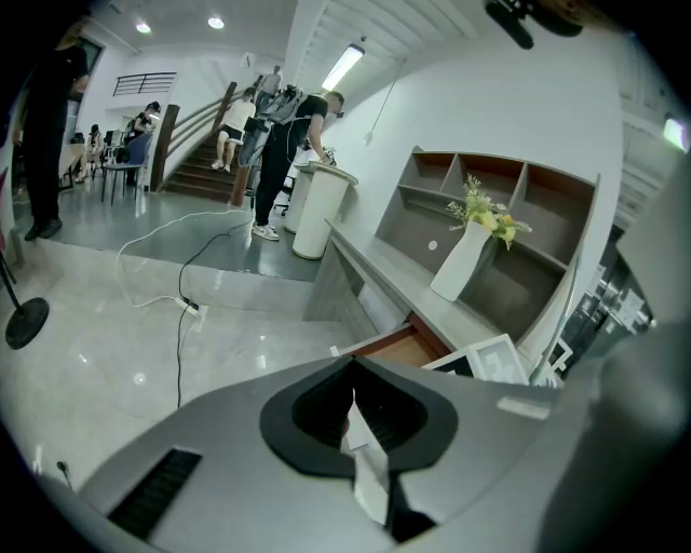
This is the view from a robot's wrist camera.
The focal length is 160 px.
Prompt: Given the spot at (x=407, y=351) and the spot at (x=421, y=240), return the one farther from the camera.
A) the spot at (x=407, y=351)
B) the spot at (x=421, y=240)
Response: B

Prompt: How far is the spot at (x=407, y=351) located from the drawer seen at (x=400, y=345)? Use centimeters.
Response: 2.6 centimetres

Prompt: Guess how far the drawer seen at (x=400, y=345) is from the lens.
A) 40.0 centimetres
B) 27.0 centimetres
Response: A

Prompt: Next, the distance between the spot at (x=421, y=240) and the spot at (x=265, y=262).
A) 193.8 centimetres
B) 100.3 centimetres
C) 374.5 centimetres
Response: B

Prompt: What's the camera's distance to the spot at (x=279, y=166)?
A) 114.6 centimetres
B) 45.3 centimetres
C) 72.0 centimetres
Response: A

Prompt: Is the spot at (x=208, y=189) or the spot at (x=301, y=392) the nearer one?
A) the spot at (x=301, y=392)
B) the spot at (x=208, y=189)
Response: A

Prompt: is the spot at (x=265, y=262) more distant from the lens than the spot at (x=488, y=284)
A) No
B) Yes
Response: B

